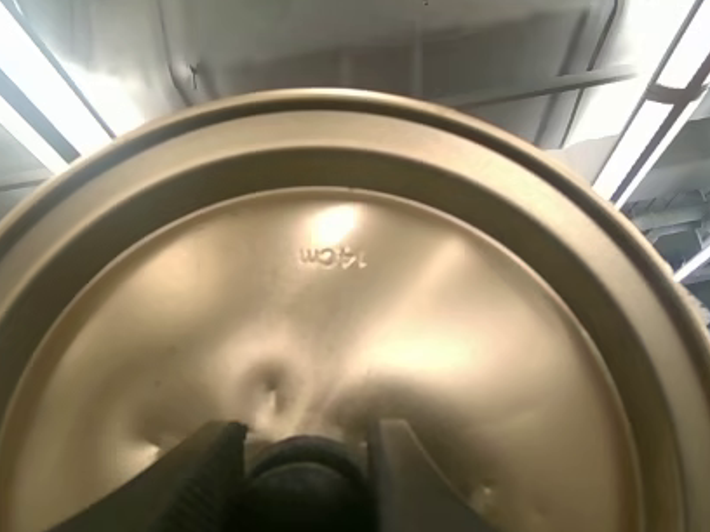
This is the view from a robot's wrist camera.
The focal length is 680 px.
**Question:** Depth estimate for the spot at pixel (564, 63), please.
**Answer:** Approx. 2.25 metres.

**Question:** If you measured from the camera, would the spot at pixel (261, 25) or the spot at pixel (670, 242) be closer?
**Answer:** The spot at pixel (261, 25).

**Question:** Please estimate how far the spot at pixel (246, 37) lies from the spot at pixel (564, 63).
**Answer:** Approx. 1.04 metres.

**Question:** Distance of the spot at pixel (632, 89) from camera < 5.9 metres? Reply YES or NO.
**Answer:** YES.

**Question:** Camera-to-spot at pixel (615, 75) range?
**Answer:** Approx. 2.30 metres.

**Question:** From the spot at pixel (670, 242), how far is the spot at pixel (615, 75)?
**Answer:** Approx. 3.04 metres.

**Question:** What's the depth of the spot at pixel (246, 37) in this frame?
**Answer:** Approx. 2.03 metres.

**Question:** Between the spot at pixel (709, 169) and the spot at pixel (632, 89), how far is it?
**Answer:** Approx. 2.21 metres.

